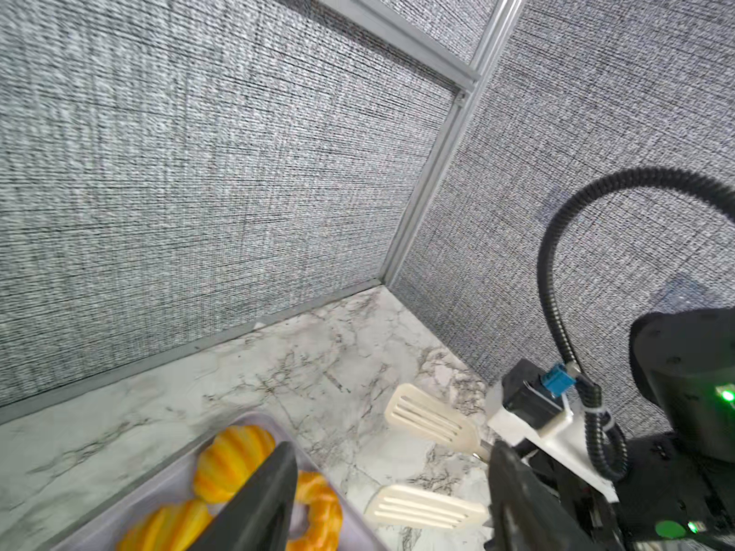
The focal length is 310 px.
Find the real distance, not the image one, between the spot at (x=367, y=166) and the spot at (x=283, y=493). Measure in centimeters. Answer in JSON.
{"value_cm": 54.7}
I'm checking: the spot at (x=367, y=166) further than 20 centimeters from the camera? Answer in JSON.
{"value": true}
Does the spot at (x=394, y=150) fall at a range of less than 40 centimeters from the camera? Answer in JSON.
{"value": false}
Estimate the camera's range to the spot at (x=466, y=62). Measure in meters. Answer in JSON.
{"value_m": 0.570}
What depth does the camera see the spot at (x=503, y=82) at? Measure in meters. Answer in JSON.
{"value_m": 0.577}
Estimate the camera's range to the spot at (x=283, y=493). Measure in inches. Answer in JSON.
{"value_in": 3.4}
